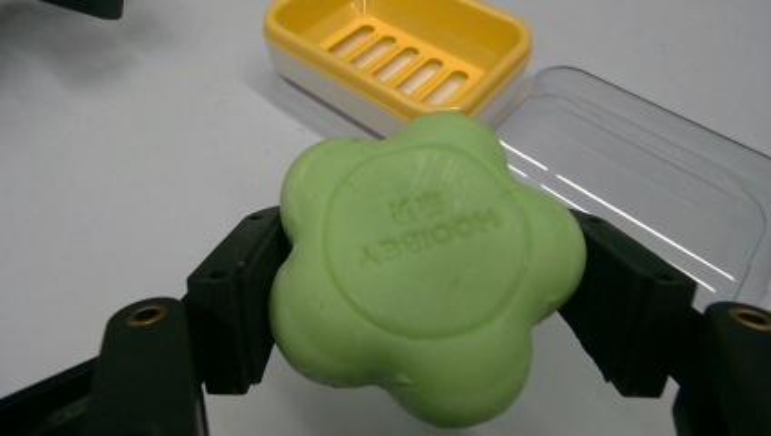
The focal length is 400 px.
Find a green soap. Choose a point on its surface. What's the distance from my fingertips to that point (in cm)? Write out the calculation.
Where the fingertips would meet: at (416, 240), depth ≈ 11.2 cm
Green soap: at (435, 262), depth ≈ 6.7 cm
Ahead = object depth - fingertip depth = 6.7 - 11.2 = -4.5 cm
Right of the fingertips ≈ 0.0 cm
Down from the fingertips ≈ 0.1 cm
Total distance = √(ahead² + right² + down²) = √((-4.5)² + 0.0² + 0.1²) = 4.5 cm
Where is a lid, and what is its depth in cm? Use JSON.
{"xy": [635, 166], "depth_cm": 20.1}
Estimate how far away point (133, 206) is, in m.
0.19
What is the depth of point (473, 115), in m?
0.18
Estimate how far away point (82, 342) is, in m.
0.15
